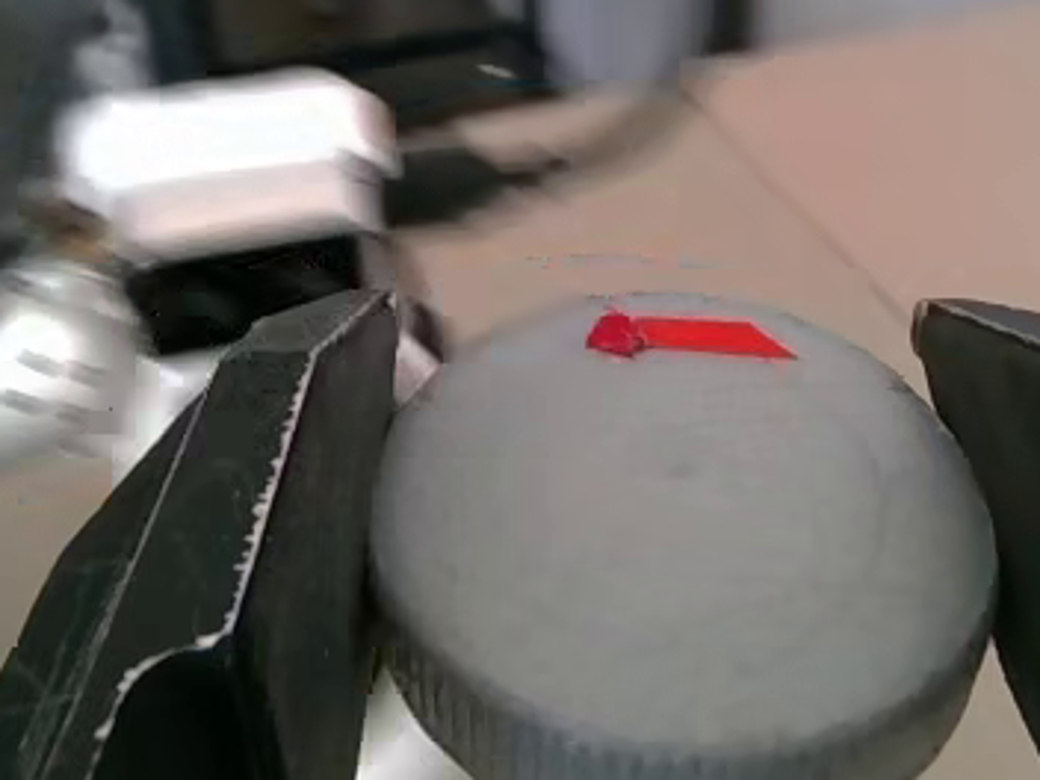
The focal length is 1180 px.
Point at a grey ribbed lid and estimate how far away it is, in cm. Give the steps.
Position in the image: (686, 583)
Edge pixels: (376, 571), (994, 571)
Apparent size = 994 − 376 = 618 px
True size ≈ 4.3 cm
Distance from the camera = focal length × true size / apparent size = 1180 × 4.3 / 618 = 8.2 cm
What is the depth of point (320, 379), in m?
0.078
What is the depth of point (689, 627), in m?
0.076
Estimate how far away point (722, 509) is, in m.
0.084
